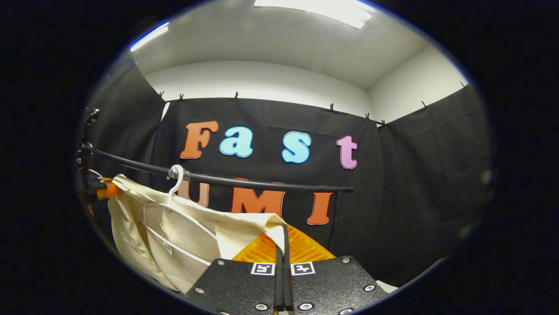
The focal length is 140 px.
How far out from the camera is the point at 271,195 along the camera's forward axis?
874mm

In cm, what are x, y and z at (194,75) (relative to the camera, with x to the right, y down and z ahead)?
(-105.1, -119.8, 115.0)

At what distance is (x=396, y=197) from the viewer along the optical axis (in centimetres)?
83.8

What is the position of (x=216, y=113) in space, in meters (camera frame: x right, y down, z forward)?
(-0.533, -0.447, 1.015)

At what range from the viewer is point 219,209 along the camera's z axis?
0.81 m

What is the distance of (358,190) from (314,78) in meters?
1.53

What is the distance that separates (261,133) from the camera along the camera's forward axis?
3.269 ft

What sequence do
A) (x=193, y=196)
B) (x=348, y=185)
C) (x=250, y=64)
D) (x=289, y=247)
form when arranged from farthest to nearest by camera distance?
(x=250, y=64) > (x=348, y=185) > (x=193, y=196) > (x=289, y=247)

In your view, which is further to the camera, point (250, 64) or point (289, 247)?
point (250, 64)

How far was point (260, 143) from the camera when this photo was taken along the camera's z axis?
0.98m

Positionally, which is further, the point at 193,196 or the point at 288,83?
the point at 288,83

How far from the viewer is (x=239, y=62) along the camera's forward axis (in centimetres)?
130.7

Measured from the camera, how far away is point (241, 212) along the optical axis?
2.683 ft

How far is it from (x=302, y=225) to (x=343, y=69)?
89.53 inches

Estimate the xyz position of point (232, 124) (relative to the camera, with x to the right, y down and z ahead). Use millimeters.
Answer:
(-374, -324, 1002)

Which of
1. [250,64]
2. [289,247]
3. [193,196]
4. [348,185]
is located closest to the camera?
[289,247]

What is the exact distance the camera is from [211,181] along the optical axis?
0.27 meters

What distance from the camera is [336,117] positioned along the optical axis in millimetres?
1109

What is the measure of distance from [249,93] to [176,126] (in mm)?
785

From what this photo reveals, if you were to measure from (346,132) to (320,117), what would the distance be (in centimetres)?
27.1

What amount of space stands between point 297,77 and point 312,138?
3.370 feet

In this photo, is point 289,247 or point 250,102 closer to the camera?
point 289,247

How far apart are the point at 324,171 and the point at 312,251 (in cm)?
92.7
